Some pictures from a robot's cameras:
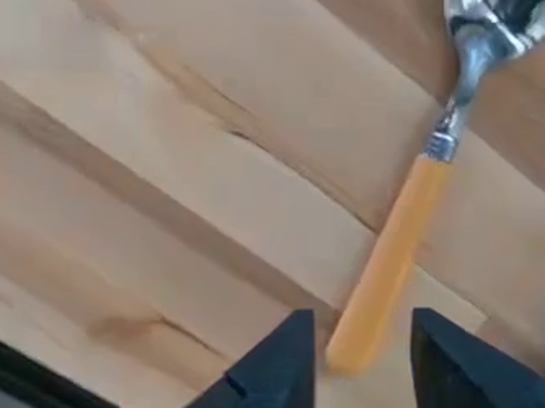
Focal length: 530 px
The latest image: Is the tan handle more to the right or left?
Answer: right
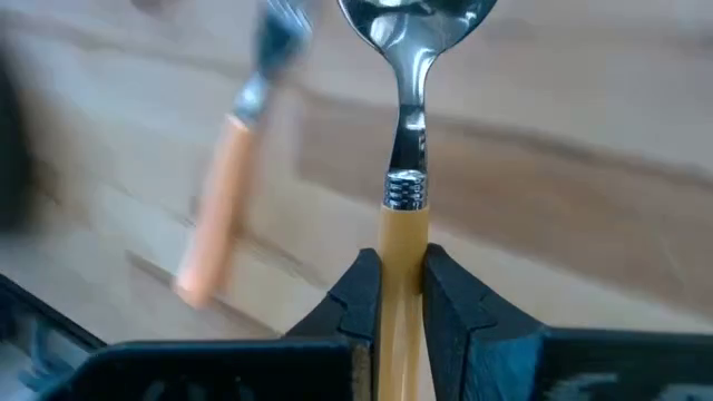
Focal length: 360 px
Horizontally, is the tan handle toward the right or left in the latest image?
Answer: left
